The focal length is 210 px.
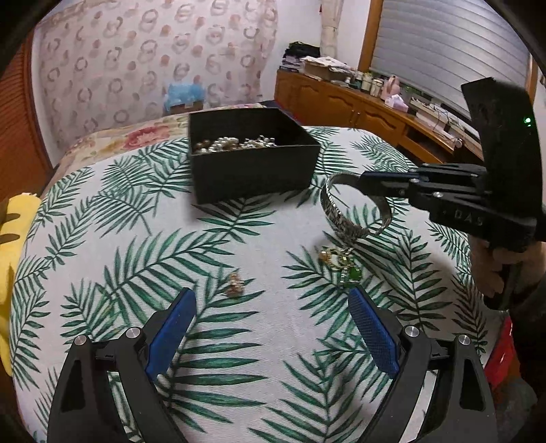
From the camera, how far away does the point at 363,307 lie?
9.1cm

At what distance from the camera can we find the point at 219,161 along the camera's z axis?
16.8cm

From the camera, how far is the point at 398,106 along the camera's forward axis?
1038mm

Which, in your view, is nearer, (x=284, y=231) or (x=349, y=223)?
(x=349, y=223)

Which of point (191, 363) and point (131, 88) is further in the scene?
point (131, 88)

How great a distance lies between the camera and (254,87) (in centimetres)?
177.9

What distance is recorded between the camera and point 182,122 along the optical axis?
1.007 meters

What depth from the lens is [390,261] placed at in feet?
0.591

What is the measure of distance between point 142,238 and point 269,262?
0.118m

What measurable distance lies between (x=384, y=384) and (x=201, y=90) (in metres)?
2.162

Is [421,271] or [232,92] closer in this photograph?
[421,271]

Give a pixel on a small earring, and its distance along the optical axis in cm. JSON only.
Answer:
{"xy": [235, 284], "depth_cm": 14.5}

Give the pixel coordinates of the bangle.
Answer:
(344, 218)

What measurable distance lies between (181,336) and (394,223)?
0.236 metres

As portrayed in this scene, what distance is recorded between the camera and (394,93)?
1.108 m

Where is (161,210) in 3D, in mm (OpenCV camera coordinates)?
(-111, -21, 188)

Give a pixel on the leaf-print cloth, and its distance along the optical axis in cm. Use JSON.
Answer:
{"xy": [239, 341], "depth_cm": 12.3}

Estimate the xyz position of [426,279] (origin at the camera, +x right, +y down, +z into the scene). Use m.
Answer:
(0.158, 0.049, 0.170)

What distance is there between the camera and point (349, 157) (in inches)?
12.05

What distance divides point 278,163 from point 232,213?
0.210 ft
